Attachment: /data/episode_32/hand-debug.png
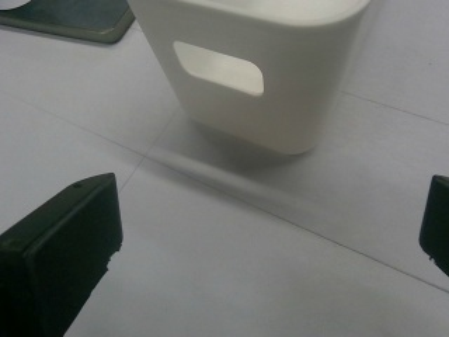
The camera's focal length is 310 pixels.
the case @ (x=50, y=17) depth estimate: 10 inches
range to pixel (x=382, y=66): 8 inches
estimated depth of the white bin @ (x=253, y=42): 4 inches
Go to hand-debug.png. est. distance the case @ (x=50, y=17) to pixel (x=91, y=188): 10 inches
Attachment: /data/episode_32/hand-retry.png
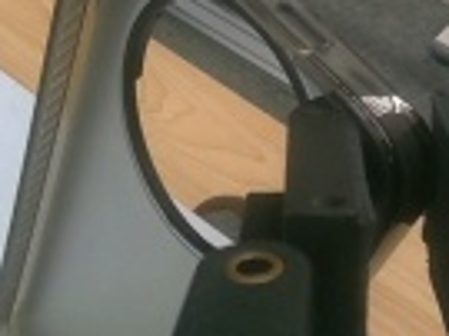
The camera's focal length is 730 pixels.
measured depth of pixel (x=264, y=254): 3 inches
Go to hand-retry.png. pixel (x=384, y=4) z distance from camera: 61 inches
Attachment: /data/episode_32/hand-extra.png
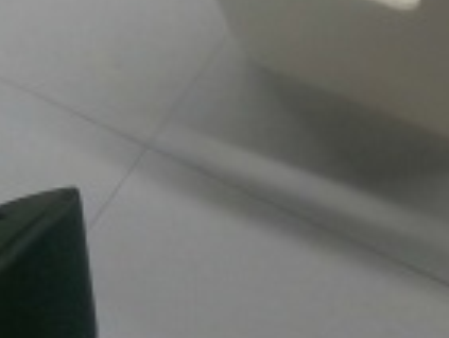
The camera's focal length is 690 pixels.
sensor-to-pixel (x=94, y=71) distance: 8 inches
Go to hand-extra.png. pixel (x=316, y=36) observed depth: 6 inches
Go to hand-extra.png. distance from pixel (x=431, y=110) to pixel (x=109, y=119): 4 inches
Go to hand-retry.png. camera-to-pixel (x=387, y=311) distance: 15 inches
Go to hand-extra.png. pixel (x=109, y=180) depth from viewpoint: 8 inches
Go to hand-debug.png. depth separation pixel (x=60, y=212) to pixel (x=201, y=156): 5 inches
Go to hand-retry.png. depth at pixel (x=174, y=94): 18 inches
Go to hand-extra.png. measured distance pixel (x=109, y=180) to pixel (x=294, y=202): 2 inches
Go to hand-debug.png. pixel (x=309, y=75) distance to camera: 4 inches
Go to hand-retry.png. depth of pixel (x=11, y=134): 16 inches
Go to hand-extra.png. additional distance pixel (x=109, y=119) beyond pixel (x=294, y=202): 1 inch
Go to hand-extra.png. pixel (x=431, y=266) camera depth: 6 inches
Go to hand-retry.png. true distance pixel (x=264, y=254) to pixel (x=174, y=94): 16 inches
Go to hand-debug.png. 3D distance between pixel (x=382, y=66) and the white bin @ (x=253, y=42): 6 inches
